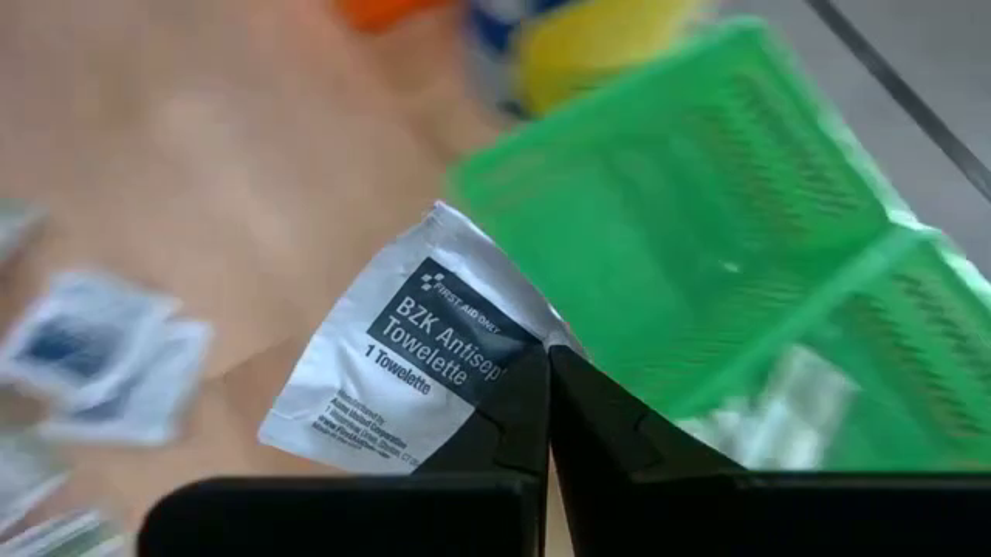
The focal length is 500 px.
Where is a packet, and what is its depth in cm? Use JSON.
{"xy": [438, 314], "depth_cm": 9.5}
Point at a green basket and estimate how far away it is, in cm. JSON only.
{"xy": [689, 206], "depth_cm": 24.9}
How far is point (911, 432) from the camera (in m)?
0.231
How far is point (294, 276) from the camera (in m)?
0.225
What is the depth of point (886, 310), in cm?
22.4
